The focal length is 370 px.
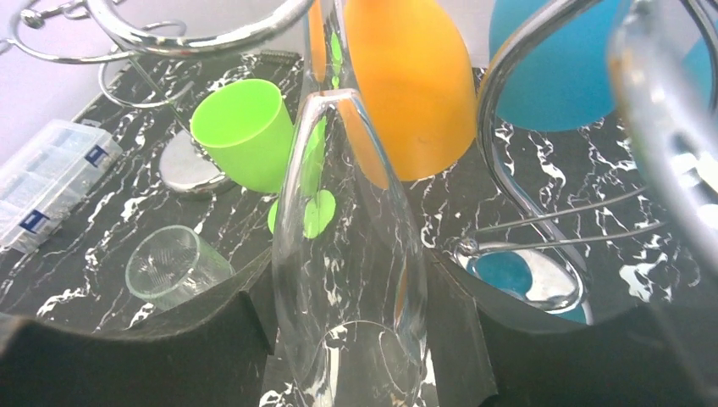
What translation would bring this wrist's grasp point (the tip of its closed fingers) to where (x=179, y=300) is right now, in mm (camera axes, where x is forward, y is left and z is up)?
(152, 141, -59)

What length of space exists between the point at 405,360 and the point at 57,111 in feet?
2.914

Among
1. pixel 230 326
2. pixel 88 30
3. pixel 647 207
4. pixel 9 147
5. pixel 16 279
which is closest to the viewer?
pixel 230 326

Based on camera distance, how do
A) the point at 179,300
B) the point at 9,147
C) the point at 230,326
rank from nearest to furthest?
the point at 230,326, the point at 179,300, the point at 9,147

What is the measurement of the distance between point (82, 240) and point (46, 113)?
1.268ft

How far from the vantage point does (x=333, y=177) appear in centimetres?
10.0

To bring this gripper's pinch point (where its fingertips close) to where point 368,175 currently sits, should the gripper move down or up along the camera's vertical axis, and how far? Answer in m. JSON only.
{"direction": "up", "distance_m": 0.026}

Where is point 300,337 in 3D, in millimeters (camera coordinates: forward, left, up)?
(120, 19, -43)

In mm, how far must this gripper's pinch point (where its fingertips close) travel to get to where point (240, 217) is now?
346

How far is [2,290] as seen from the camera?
1.548 feet

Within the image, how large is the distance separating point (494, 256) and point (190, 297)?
27.9 cm

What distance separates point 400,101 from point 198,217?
370mm

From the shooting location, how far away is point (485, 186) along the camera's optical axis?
0.423 metres

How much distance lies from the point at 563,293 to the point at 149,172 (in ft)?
1.826

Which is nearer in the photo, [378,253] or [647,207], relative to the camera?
[378,253]

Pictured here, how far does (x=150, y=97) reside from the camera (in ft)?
2.154

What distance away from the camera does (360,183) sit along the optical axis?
102 mm

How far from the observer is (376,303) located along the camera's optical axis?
0.379 feet

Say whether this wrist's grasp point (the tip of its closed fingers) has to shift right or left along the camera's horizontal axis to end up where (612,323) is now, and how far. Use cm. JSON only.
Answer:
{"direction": "right", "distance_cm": 3.6}

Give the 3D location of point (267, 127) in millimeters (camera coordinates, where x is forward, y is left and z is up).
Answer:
(297, 75, 64)

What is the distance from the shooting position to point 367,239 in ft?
0.356

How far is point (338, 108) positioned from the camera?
0.304 ft

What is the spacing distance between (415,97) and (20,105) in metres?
0.810

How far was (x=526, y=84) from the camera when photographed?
0.701 ft

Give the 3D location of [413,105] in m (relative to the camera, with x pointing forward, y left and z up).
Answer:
(0.201, -0.030, 0.056)

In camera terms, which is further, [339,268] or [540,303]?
[540,303]

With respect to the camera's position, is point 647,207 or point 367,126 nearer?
point 367,126
